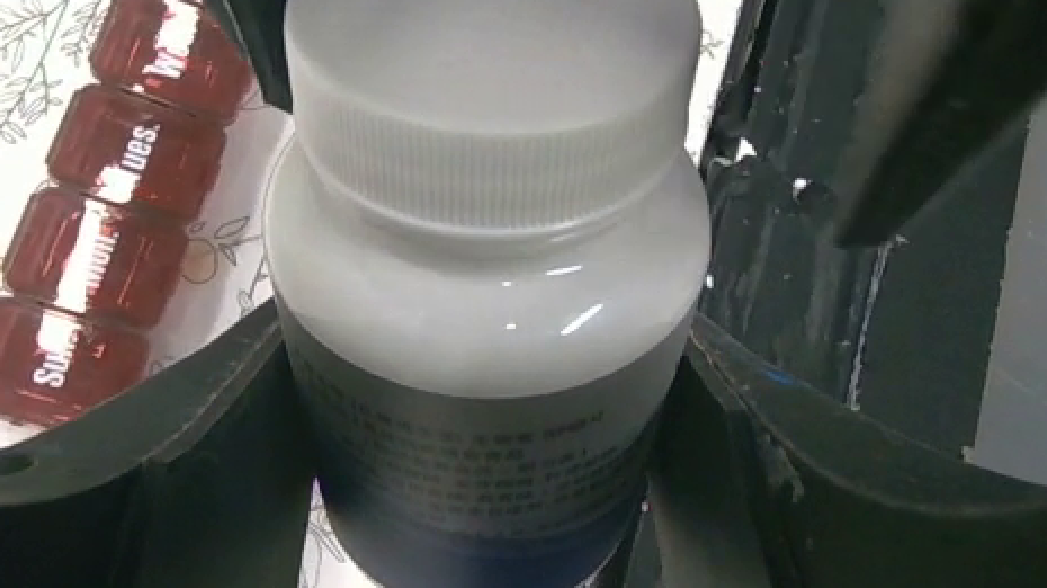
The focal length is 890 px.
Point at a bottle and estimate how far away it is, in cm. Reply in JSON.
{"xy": [487, 210], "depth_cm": 7.5}
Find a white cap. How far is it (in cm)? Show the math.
Pixel: (491, 61)
Endpoints: (289, 72), (694, 72)
Apparent span = 694 - 289 = 405 px
True span: about 3.6 cm
Distance from the camera = focal length * true span / apparent span = 890 * 3.6 / 405 = 7.9 cm
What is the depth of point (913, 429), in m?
0.307
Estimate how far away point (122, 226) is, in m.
0.221
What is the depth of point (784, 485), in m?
0.072
